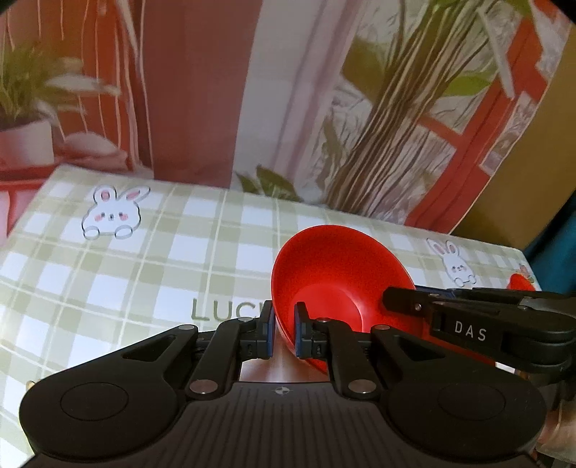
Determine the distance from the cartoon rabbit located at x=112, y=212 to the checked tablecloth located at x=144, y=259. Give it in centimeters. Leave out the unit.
7.7

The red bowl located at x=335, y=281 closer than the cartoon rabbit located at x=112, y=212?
yes

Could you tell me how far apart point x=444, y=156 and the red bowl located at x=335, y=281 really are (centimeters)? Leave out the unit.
23.7

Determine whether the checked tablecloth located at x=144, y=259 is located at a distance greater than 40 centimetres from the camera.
no

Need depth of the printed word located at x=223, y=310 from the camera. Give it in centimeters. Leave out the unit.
21.0

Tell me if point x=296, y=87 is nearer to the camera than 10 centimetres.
no

